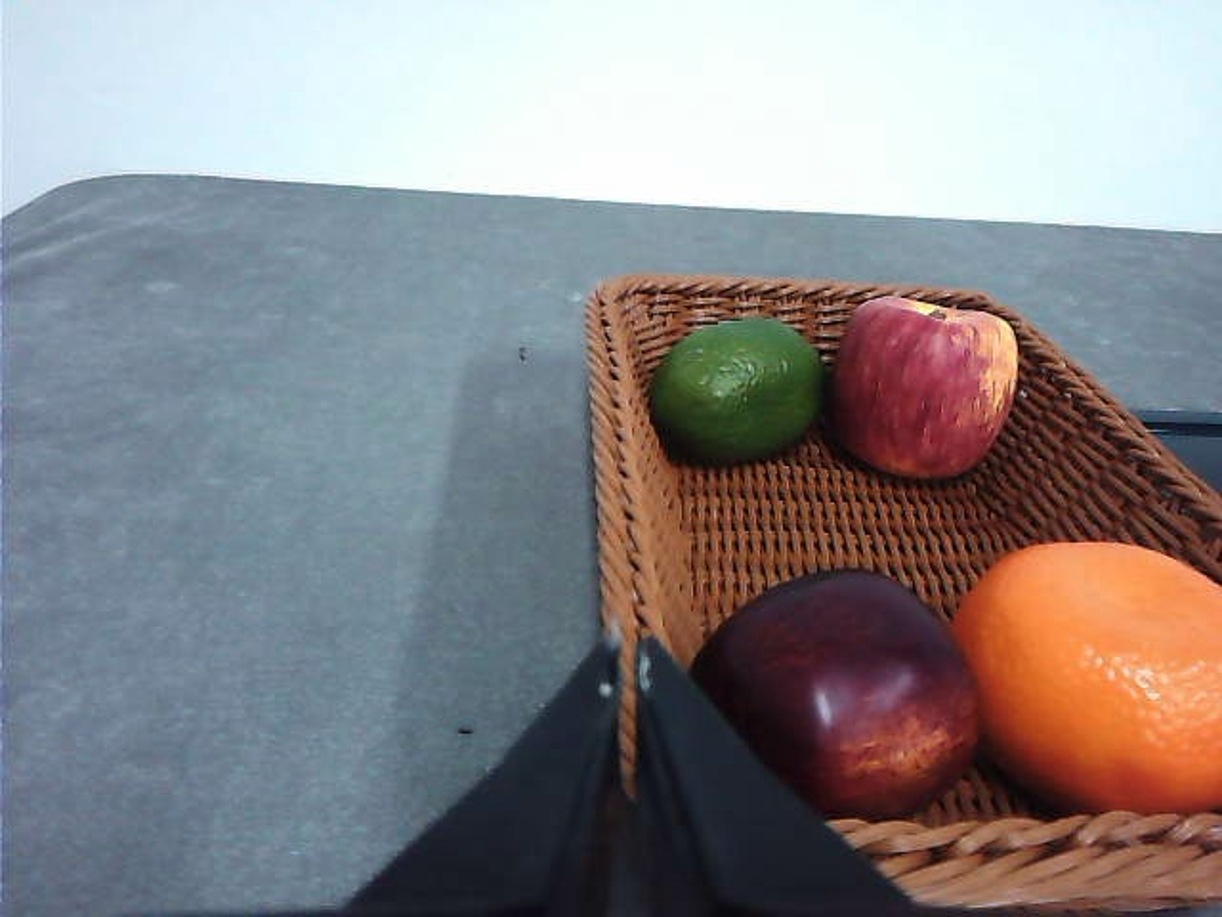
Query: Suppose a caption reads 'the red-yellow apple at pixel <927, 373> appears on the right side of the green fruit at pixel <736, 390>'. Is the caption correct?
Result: yes
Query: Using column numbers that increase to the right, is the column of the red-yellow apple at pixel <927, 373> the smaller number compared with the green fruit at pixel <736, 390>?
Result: no
